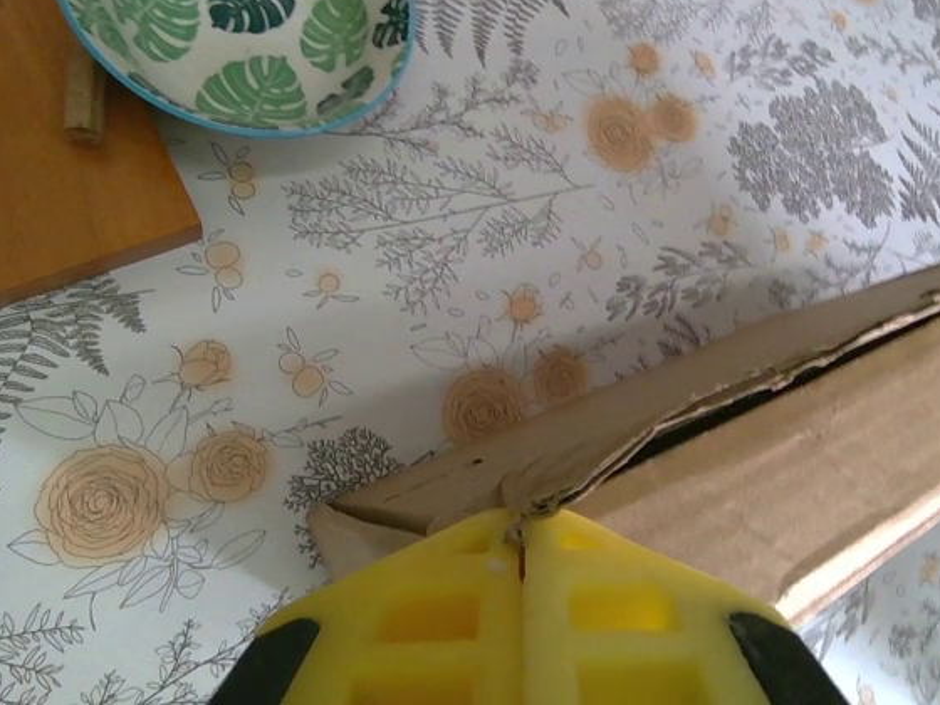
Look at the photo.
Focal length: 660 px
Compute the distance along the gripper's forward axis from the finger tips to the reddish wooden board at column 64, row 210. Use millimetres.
149 millimetres or so.

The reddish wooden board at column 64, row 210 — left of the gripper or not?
Yes

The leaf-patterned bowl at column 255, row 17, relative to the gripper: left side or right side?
From what I can see, left.

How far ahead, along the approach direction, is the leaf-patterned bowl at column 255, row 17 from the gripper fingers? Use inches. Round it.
9 inches ahead.

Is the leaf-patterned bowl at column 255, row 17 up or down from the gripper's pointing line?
Go up.

